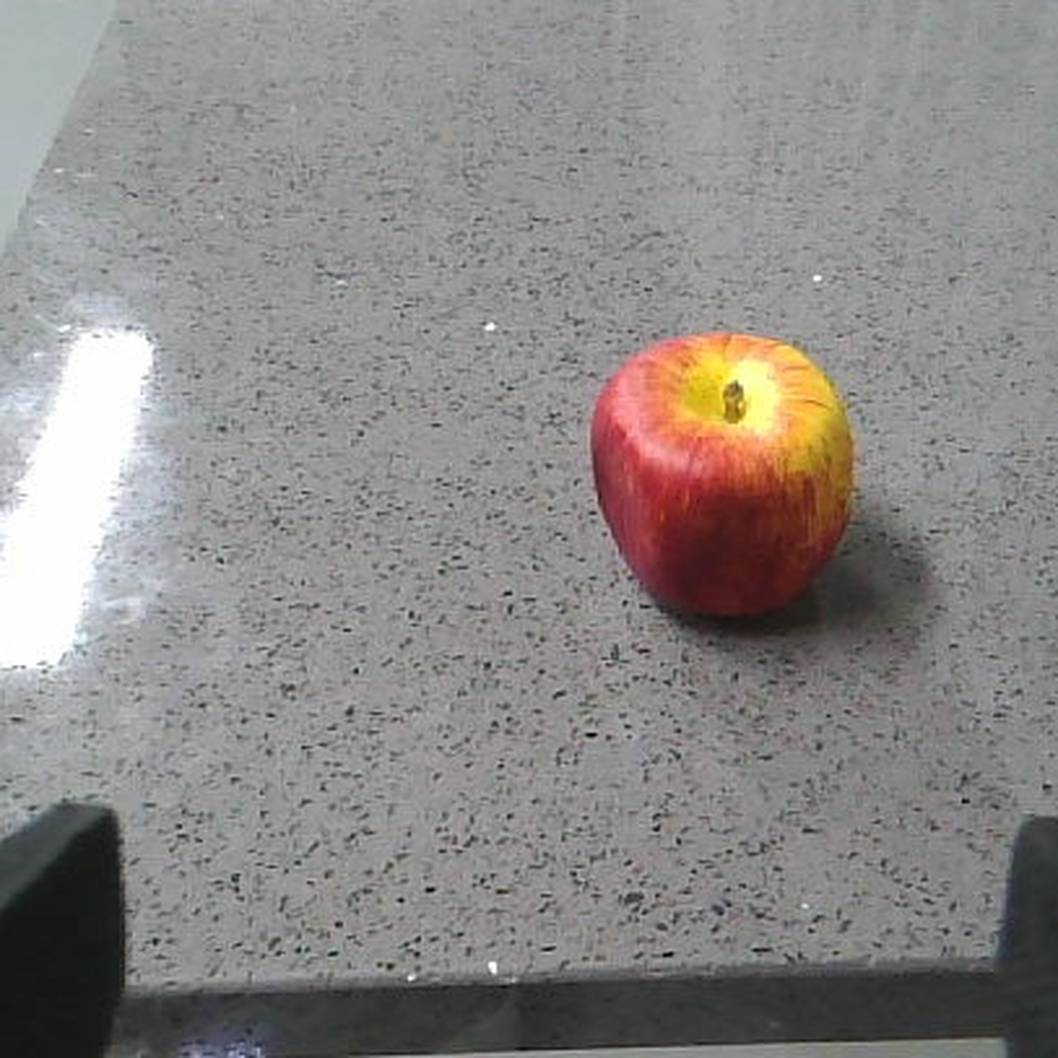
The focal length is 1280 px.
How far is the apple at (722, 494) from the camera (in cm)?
34.7
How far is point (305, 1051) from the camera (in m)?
0.302
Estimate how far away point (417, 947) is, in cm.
28.9
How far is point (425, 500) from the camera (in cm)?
39.3
